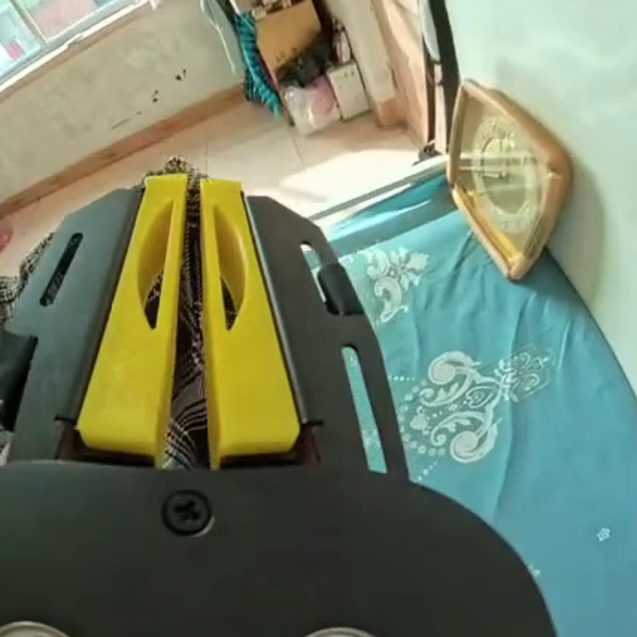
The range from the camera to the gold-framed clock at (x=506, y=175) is 87 cm.
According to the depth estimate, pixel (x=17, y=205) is 321 cm from the camera.
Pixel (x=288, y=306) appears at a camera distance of 9 cm.
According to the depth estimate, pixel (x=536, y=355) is 85 cm from the camera.
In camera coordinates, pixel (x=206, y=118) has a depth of 304 cm.
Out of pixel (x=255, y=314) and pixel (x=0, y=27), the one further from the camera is pixel (x=0, y=27).
